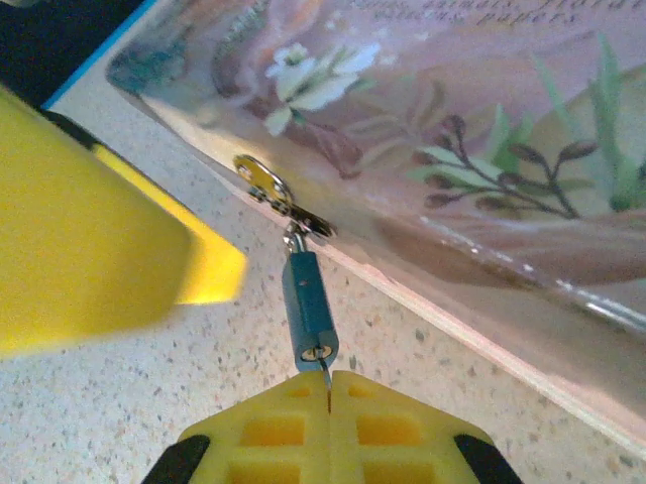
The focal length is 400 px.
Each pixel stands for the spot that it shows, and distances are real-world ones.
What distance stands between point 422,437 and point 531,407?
0.229ft

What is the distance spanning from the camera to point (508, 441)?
114 mm

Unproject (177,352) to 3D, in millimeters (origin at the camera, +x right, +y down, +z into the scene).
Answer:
(-70, 51, 188)

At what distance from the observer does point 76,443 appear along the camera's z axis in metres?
0.187

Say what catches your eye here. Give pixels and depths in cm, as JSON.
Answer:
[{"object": "small teal-looking metal padlock", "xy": [307, 303], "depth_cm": 10.0}]

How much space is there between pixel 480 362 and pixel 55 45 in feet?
2.116

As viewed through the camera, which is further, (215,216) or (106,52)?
(106,52)

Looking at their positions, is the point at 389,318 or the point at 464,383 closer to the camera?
the point at 464,383

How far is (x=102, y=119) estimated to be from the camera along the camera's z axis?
384 mm

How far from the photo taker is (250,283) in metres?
0.189

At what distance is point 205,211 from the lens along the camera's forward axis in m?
0.233

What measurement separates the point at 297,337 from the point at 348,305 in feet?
0.205

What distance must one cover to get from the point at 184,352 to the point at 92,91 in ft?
1.287

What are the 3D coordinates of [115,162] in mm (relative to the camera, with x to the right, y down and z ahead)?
(-66, -26, 124)

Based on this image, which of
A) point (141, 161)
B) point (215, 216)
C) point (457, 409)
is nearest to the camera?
point (457, 409)

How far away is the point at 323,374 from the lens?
0.286 feet

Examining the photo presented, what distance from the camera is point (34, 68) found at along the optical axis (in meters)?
0.516

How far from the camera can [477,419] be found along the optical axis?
0.120 meters
